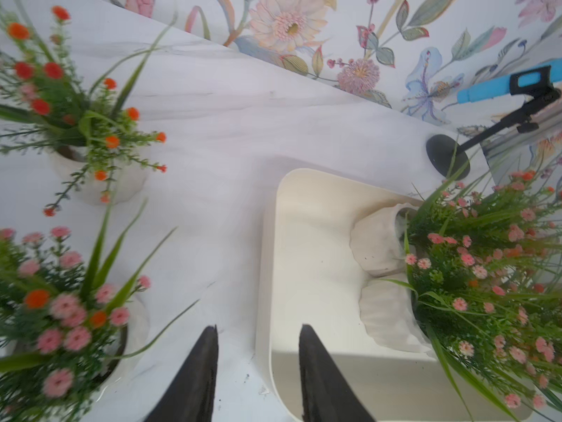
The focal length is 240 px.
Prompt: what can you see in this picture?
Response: there are four potted fake-looking flower plants, two of them in a cream bin, plus a black stand holding something blue, a floral-patterned cloth and two dark gripper fingers.

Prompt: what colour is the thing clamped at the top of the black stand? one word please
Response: blue

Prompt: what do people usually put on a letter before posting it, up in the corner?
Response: a postage stamp

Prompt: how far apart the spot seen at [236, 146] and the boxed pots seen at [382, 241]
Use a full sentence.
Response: The vector from the spot seen at [236, 146] to the boxed pots seen at [382, 241] has a length of 25.4cm.

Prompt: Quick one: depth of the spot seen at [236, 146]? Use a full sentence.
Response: Seen from the camera, the spot seen at [236, 146] lies at a depth of 37.9cm.

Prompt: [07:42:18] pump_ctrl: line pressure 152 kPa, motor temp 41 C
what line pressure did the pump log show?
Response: the log showed a line pressure of 152 kPa.

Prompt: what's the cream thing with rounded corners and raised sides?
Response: a plastic tray or bin

